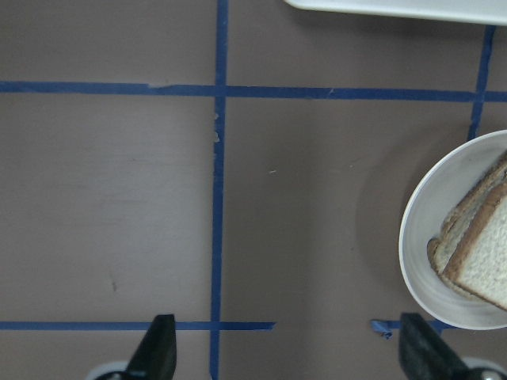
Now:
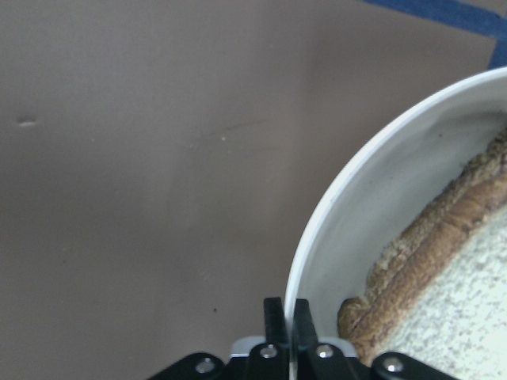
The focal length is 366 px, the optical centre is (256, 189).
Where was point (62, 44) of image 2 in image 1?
[271, 117]
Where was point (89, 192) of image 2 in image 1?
[285, 187]
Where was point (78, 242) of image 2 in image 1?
[281, 213]
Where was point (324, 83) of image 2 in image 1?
[402, 112]
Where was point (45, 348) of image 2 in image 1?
[266, 273]
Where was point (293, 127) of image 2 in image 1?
[387, 138]
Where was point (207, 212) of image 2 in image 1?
[345, 190]
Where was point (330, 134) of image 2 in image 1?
[409, 139]
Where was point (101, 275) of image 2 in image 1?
[292, 230]
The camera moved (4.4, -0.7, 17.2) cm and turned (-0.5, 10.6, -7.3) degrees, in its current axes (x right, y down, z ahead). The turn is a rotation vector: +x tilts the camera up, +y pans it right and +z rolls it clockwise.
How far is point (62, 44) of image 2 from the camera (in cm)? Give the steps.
Same point in image 1: (271, 117)
Lens distortion: small
Corrected for the turn = (271, 117) rotated by (0.5, -10.6, 7.3) degrees = (212, 111)
Shift in x = 212 − 62 = 150 px
Pixels from centre = 212 − 256 = -44 px
Depth = (focal length × move right − pixels from centre × move ahead) / shift = (366 × 4.4 − (-44) × 17.2) / 150 = (1610.4 − (-756.8)) / 150 = 2367.2 / 150 = 15.8 cm
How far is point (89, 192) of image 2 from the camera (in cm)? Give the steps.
Same point in image 1: (285, 187)
Lens distortion: small
Corrected for the turn = (285, 187) rotated by (0.5, -10.6, 7.3) degrees = (217, 183)
Shift in x = 217 − 89 = 128 px
Pixels from centre = 217 − 256 = -39 px
Depth = (focal length × move right − pixels from centre × move ahead) / shift = (366 × 4.4 − (-39) × 17.2) / 128 = (1610.4 − (-670.8)) / 128 = 2281.2 / 128 = 17.8 cm
